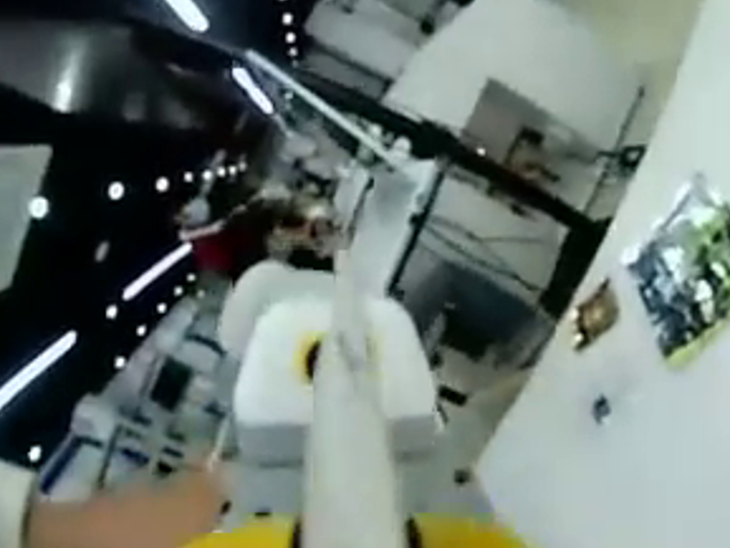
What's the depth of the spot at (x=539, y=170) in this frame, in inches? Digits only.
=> 81.4
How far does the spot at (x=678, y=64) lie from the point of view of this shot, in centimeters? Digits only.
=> 166.6
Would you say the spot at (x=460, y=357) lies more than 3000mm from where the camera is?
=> no
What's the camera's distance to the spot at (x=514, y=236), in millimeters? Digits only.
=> 1938
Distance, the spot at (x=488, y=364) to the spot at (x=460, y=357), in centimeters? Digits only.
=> 11.0
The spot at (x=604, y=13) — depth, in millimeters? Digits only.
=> 2484
